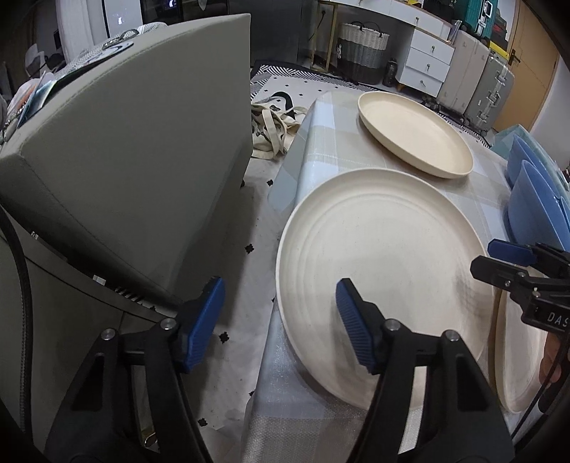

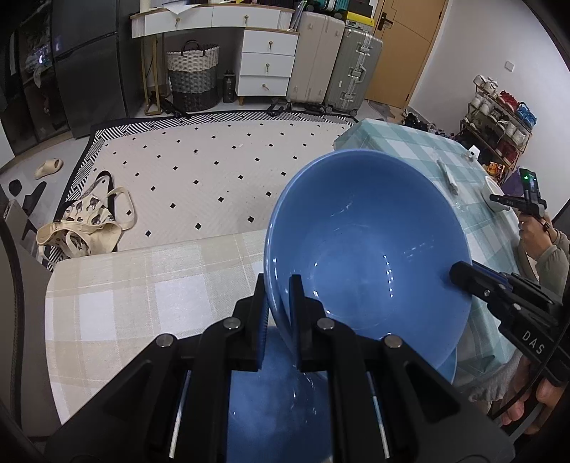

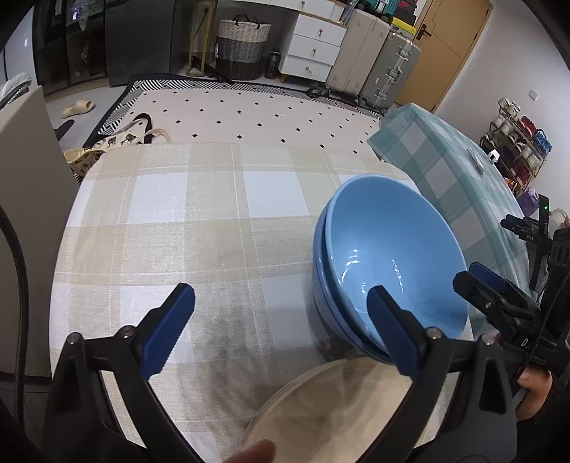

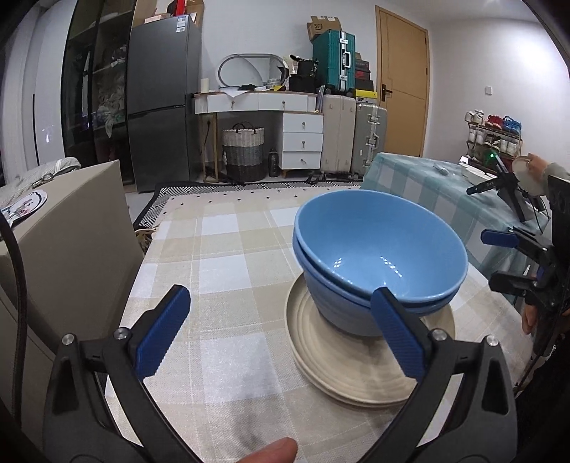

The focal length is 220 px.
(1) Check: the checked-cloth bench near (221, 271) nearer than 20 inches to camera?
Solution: yes
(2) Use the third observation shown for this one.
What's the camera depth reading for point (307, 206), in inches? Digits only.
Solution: 12.7
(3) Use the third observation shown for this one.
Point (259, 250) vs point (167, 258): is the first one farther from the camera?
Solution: yes
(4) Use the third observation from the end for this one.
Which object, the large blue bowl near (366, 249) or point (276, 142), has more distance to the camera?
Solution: point (276, 142)
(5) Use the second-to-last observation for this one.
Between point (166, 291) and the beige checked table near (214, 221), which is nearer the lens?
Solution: point (166, 291)
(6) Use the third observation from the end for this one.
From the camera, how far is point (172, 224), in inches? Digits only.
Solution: 42.8
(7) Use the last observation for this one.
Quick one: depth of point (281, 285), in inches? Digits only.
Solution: 12.5
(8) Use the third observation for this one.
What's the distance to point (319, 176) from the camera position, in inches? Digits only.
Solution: 14.5
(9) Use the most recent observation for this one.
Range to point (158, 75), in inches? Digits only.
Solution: 51.9
